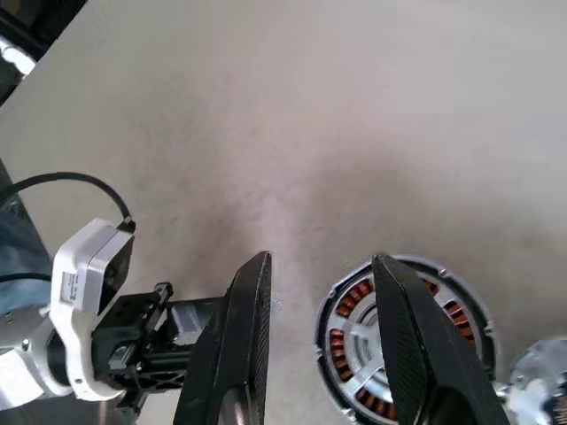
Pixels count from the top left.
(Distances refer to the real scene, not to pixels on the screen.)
- Measure the straight-line distance from the point at (233, 259) to the point at (120, 395). Use a full sentence.
- distance from the point at (233, 259) to the point at (120, 395) is roughly 0.114 metres
- Measure the straight-line distance from the point at (361, 377) to the point at (22, 313). Use a full sentence.
- distance from the point at (361, 377) to the point at (22, 313) is roughly 0.216 metres
- Measure the straight-line distance from the point at (143, 109) to the point at (322, 323). Use a full sentence.
- distance from the point at (143, 109) to the point at (322, 323) is roughly 0.336 metres
- What's the distance to the point at (322, 323) from the camera position? Use a full sentence.
- The point at (322, 323) lies at roughly 0.206 metres from the camera.
